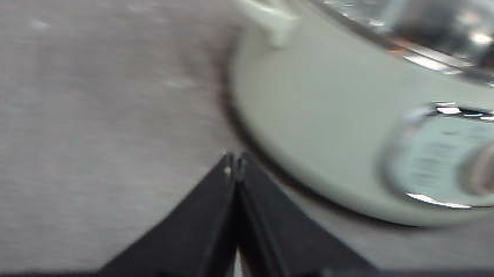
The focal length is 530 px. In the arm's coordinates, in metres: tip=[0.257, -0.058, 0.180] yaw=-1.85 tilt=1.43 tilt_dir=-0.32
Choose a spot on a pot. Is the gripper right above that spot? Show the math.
Pot: pixel (354, 122)
Where the gripper would land: below the picture
Error right in the picture: about 0.099 m
Error up in the picture: about 0.171 m
Picture right, in the arm's axes = (cos(yaw), sin(yaw)) = (cos(-1.85), sin(-1.85)) = (-0.276, -0.961)
Picture up, in the arm's axes = (-sin(yaw), cos(yaw)) = (0.961, -0.276)
Move = error right * picture right + error up * picture up = 0.099 * (-0.276, -0.961) + 0.171 * (0.961, -0.276) = (0.137, -0.142) m
Target = tip + move = (0.257, -0.058) + (0.137, -0.142) = (0.394, -0.200) m
Distance to move = sqrt(0.137^2 + (-0.142)^2) = 0.197 m
Lined up (within 0.02 m)? 0.197 >= 0.02, so no
